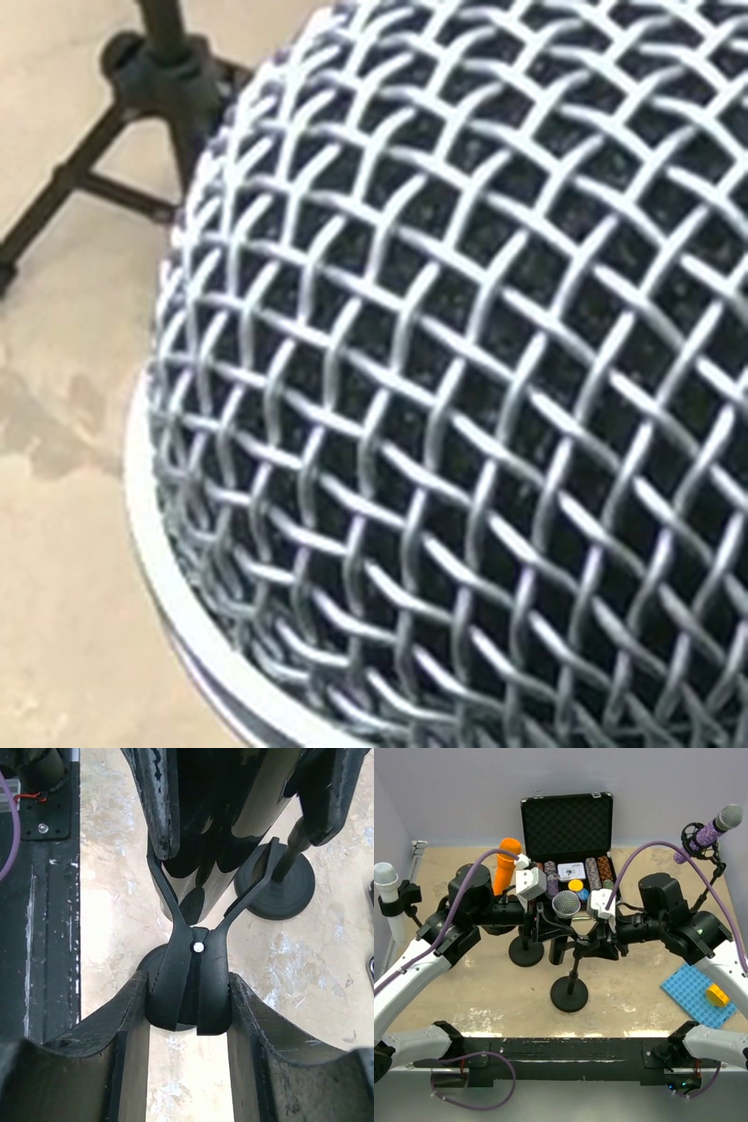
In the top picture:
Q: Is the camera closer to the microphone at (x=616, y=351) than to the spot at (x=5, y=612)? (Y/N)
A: Y
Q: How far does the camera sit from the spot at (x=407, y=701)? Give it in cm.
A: 6.9
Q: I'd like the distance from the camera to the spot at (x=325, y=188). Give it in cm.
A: 7.3
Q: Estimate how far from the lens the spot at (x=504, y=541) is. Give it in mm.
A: 65
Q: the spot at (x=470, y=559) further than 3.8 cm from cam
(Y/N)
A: Y
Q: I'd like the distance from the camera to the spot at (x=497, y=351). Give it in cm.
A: 6.5
